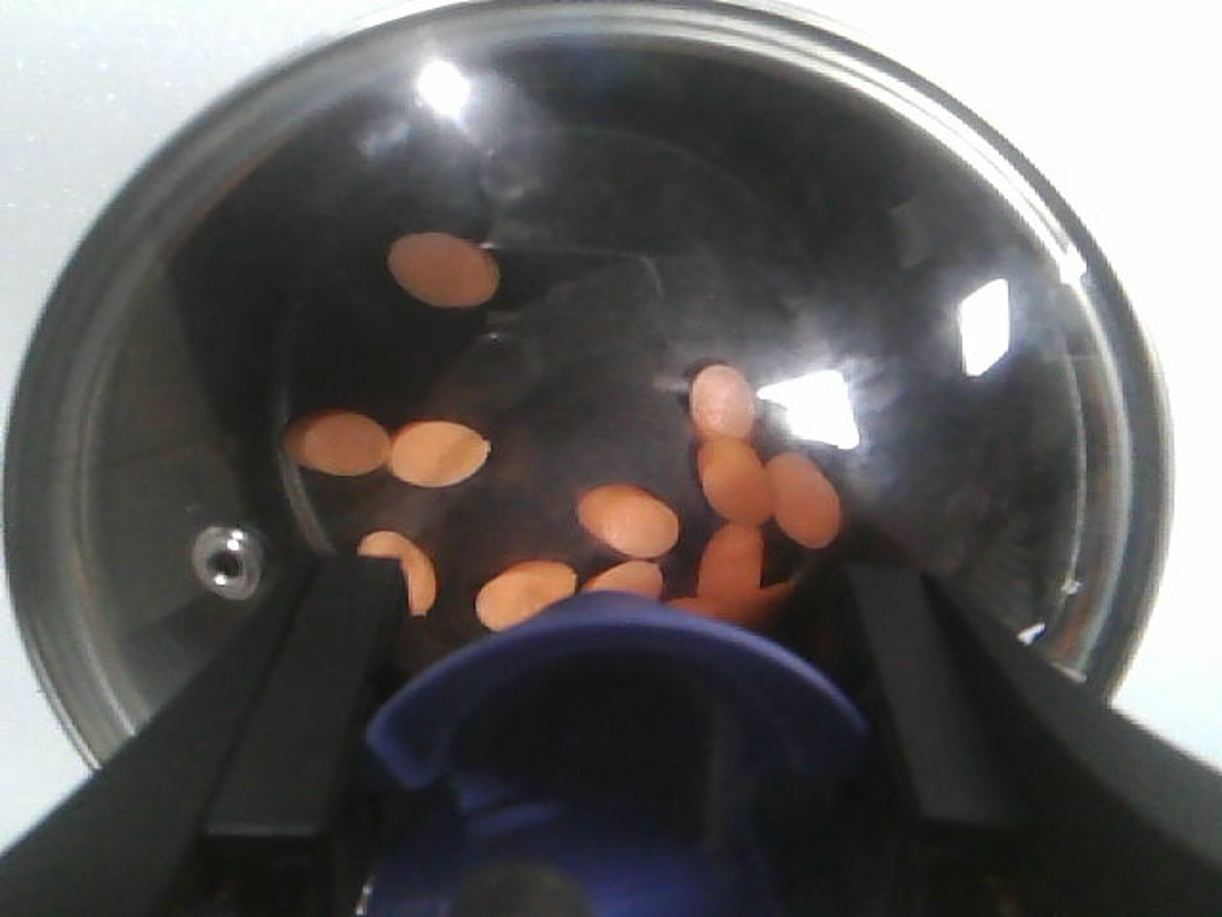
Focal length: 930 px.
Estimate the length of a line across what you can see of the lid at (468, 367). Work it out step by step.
Real size: about 20.2 cm
Endpoints: (18, 398), (1132, 322)
Size in pixels = sqrt((1132 - 18)^2 + (398 - 322)^2) = 1117 px
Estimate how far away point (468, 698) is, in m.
0.091
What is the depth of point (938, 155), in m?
0.178
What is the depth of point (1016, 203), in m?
0.175
